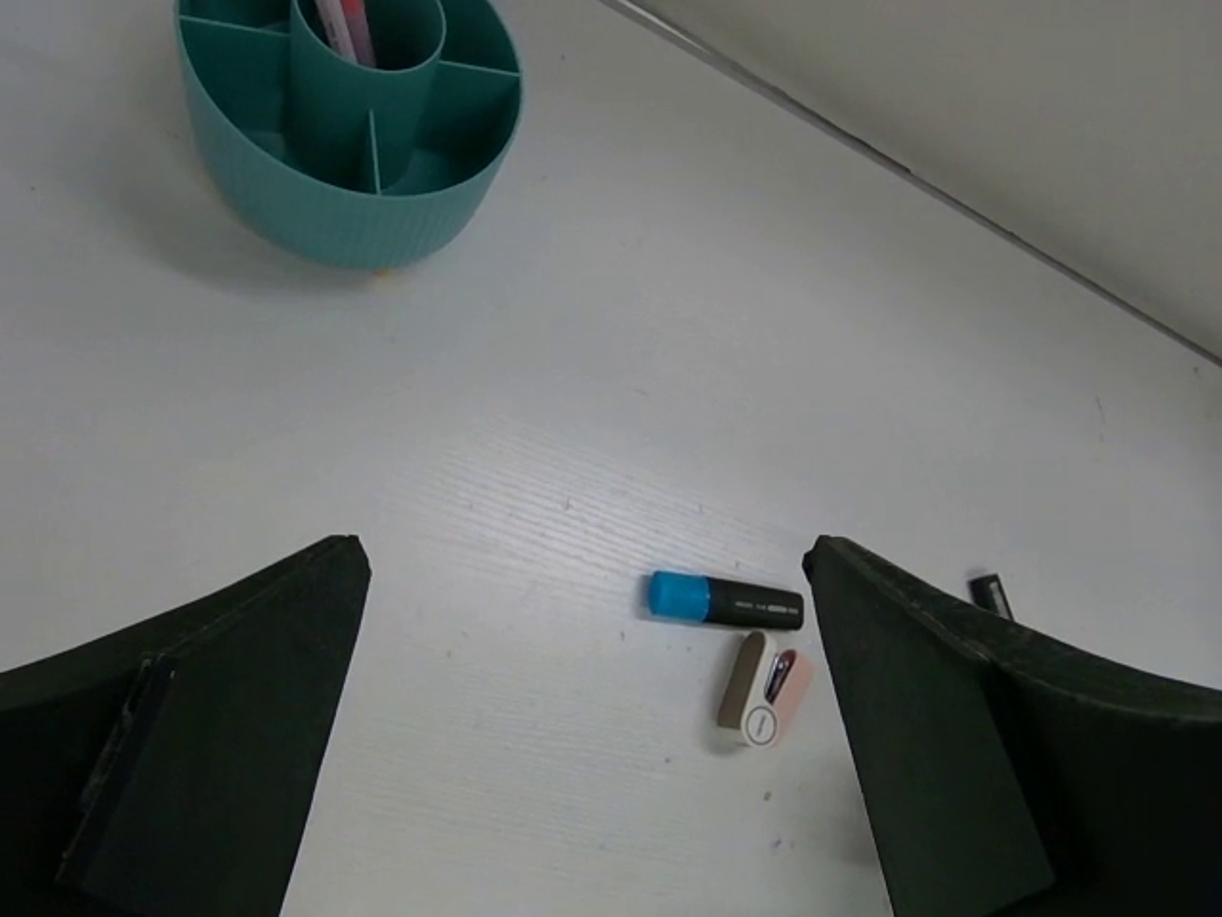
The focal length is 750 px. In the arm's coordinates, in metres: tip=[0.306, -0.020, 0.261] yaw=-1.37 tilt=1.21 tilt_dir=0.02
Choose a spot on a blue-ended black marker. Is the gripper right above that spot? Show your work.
Blue-ended black marker: pixel (701, 600)
Spot straight below the gripper: (395, 634)
Gap right in the picture: about 0.168 m
Gap up in the picture: about 0.021 m
Picture right, in the arm's axes = (cos(yaw), sin(yaw)) = (cos(-1.37), sin(-1.37)) = (0.199, -0.980)
Picture up, in the arm's axes = (-sin(yaw), cos(yaw)) = (0.980, 0.199)
Move = gap right * picture right + gap up * picture up = 0.168 * (0.199, -0.980) + 0.021 * (0.980, 0.199) = (0.054, -0.160) m
Goal = tip + move = (0.306, -0.020) + (0.054, -0.160) = (0.360, -0.180) m
Length of the move = sqrt(0.054^2 + (-0.160)^2) = 0.169 m
Lined up (within 0.02 m)? 0.169 >= 0.02, so no
